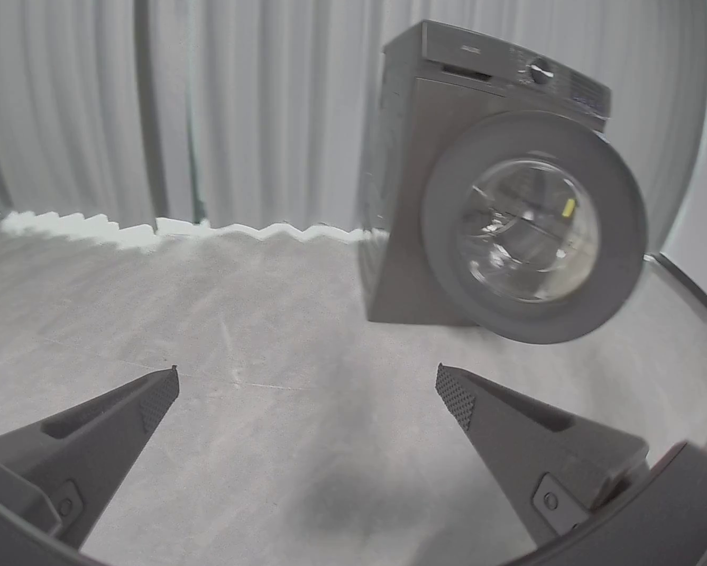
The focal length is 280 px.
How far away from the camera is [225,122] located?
906 millimetres

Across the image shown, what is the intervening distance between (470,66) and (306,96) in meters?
0.672

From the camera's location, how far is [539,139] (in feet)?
1.867

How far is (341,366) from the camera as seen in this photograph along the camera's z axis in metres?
0.774

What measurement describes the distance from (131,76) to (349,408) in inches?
50.19

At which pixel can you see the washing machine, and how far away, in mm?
(483,178), 581 mm

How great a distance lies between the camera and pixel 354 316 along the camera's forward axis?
3.076ft

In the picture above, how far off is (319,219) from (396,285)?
63.2 centimetres

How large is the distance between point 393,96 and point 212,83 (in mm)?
723

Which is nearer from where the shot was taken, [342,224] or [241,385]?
[241,385]

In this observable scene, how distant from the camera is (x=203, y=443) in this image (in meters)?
0.529

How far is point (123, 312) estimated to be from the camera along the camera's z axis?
2.386ft

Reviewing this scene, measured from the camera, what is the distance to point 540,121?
0.537 metres

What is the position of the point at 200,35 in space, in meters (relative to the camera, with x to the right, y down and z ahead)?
(-0.523, -0.882, 0.628)

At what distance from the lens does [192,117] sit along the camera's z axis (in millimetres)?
843

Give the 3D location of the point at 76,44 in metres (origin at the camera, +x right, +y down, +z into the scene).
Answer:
(-0.996, -0.851, 0.427)

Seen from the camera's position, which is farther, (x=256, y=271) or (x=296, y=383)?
(x=256, y=271)
